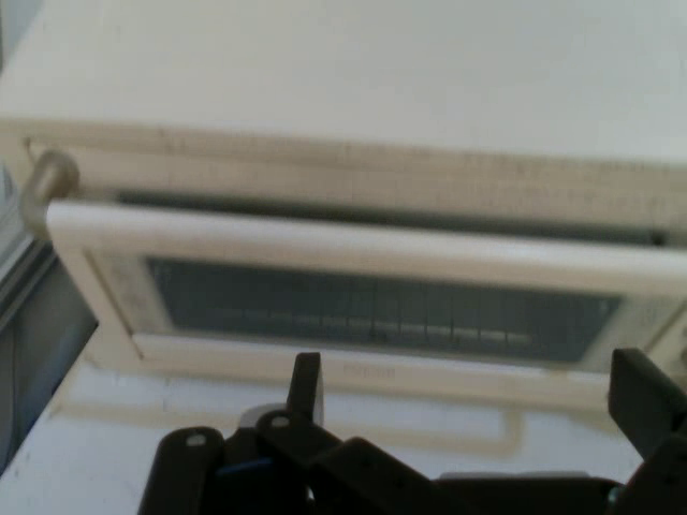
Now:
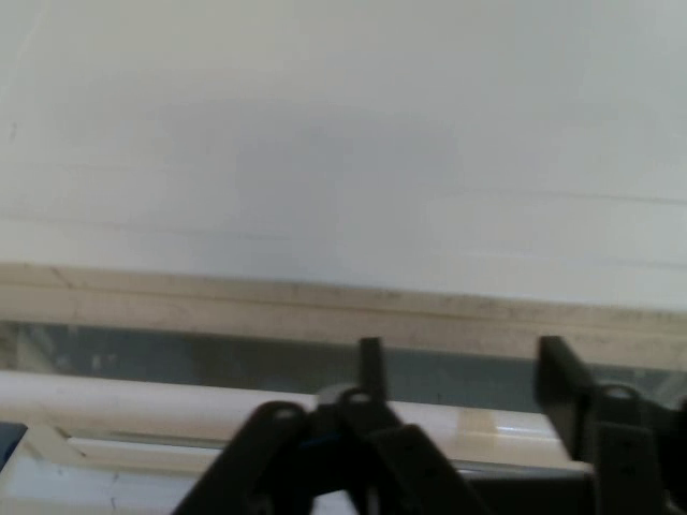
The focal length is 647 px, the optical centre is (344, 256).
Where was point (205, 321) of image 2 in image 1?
[272, 185]
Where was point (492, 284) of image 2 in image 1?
[504, 145]
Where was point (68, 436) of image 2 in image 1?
[132, 335]
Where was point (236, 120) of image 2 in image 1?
[295, 31]
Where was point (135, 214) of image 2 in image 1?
[219, 95]
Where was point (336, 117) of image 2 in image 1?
[376, 29]
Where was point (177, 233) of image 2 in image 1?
[253, 109]
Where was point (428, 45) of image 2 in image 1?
out of view
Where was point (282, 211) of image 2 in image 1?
[335, 95]
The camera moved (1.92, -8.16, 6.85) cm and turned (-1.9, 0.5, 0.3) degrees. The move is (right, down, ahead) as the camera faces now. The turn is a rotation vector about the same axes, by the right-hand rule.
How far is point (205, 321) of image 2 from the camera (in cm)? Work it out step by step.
In image 1: (272, 185)
Lens distortion: small
Without the rotation = (272, 185) rotated by (1.9, -0.5, -0.3) degrees = (266, 164)
Disparity in y = 164 - 321 = -157 px
Pixels from centre = 164 - 256 = -92 px
Depth = (focal length * move down - pixels from centre * move ahead) / disparity = (647 * (-8.16) - (-92) * 6.85) / (-157) = (-5279.52 - (-630.2)) / (-157) = -4649.32 / (-157) = 29.6 cm
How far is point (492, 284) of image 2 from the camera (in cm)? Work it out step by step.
In image 1: (504, 145)
Lens distortion: small
Without the rotation = (504, 145) rotated by (1.9, -0.5, -0.3) degrees = (498, 122)
Disparity in y = 122 - 284 = -162 px
Pixels from centre = 122 - 256 = -134 px
Depth = (focal length * move down - pixels from centre * move ahead) / disparity = (647 * (-8.16) - (-134) * 6.85) / (-162) = (-5279.52 - (-917.9)) / (-162) = -4361.62 / (-162) = 26.9 cm
